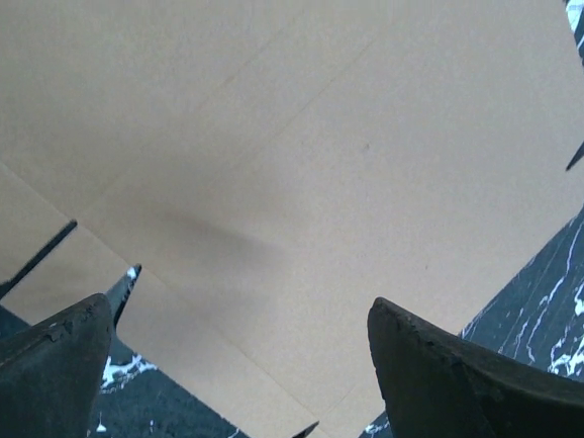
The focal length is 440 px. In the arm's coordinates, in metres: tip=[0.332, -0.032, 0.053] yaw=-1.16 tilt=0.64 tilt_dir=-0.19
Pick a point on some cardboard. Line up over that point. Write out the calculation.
Cardboard: at (279, 182)
Spot straight below the gripper: (204, 261)
Offset right in the image ≈ 0.033 m
Offset up in the image ≈ 0.030 m
Image right, in the arm's axes = (cos(yaw), sin(yaw)) = (cos(-1.16), sin(-1.16)) = (0.399, -0.917)
Image up, in the arm's axes = (-sin(yaw), cos(yaw)) = (0.917, 0.399)
Move = offset right × image right + offset up × image up = 0.033 × (0.399, -0.917) + 0.030 × (0.917, 0.399) = (0.041, -0.018) m
New position = tip + move = (0.332, -0.032) + (0.041, -0.018) = (0.373, -0.050) m
Distance to move = √(0.041² + (-0.018)²) = 0.045 m
Already lined up (within 0.02 m)? 0.045 ≥ 0.02, so no
